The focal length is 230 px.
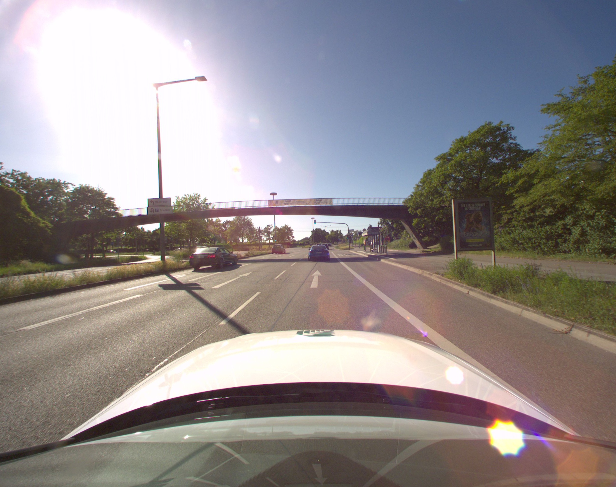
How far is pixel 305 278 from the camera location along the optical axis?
10438mm

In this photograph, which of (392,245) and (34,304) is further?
(392,245)

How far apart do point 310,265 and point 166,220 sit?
24.0 m

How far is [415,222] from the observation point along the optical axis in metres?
33.9

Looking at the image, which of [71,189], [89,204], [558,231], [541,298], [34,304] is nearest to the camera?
[541,298]

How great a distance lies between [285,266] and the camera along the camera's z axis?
16.0 meters

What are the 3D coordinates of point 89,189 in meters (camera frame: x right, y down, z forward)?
(-33.27, -7.72, 34.33)

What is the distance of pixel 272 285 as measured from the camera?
870 cm

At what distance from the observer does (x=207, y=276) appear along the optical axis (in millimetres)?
12184

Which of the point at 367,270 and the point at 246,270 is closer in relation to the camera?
the point at 367,270

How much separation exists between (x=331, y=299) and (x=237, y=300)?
2.68 m

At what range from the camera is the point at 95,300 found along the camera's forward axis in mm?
7281

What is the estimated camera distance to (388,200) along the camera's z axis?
91.3ft

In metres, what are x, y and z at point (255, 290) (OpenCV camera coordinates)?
(-1.97, 1.64, 7.96)

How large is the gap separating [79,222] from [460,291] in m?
50.9

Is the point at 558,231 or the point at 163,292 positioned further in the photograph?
the point at 558,231

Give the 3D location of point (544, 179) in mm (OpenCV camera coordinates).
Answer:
(11829, -3139, 11747)

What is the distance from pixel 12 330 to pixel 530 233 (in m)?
21.3

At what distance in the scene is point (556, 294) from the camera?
4.16 m

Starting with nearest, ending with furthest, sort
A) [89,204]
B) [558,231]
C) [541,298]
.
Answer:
[541,298] < [558,231] < [89,204]

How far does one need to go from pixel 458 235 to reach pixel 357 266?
670 centimetres

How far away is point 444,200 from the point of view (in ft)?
64.3

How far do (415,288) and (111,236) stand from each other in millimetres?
49172
